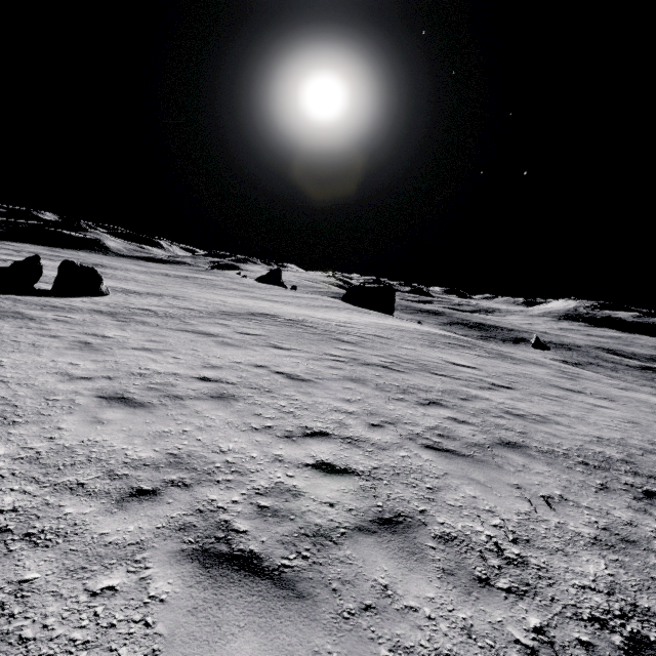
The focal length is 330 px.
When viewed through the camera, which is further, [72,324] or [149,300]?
[149,300]

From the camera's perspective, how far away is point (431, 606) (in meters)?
2.80

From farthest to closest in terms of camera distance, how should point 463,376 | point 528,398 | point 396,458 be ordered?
point 463,376
point 528,398
point 396,458

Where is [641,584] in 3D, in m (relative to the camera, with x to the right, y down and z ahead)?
(3.34, 2.74, 3.50)

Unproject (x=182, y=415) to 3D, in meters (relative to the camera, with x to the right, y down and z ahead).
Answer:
(-2.45, 1.48, 5.54)

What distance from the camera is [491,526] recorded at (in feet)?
13.1

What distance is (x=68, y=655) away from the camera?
81.0 inches

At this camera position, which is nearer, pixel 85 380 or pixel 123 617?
pixel 123 617

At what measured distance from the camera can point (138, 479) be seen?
3783mm

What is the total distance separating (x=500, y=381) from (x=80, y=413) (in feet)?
43.7

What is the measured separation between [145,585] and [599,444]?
9301mm

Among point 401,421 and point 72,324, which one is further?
point 72,324

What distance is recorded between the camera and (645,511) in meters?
5.01

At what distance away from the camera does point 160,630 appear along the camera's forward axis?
2273 mm

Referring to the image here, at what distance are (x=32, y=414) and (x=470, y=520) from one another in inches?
246

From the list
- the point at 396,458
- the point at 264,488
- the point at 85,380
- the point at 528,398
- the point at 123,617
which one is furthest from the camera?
the point at 528,398

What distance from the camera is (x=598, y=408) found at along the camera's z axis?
38.2ft

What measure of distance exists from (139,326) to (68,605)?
468 inches

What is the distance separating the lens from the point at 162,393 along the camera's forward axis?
20.9 ft

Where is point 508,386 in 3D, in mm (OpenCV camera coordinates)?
(6770, 2205, 12273)

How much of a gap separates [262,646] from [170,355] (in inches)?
316

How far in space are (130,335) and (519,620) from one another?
11636 millimetres

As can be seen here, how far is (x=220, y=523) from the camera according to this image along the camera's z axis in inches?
131
